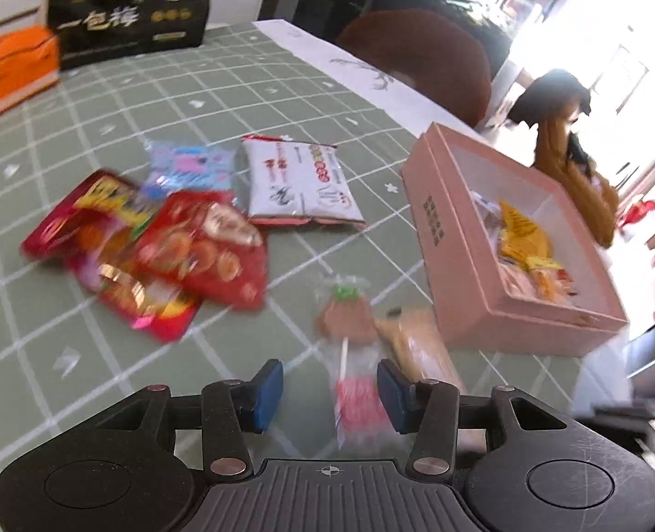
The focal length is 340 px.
distance camera the brown chair at pixel 419,58
Use inches. Roughly is fine. Just the number.
34
Please report the distance between the lens and the blue packet at pixel 189,163. Use inches. Roughly is fine. Just the number.
9
How far from the camera would you say the long tan snack bar at pixel 419,348 is, in inches? Roughly is fine. Just the number.
8
Give me the depth of the white packet at pixel 300,182. Use inches. Roughly is fine. Just the number.
10
Please tell me the depth of the point at 114,370 as seen from the camera. Use inches. Roughly is fine. Just the number.
6
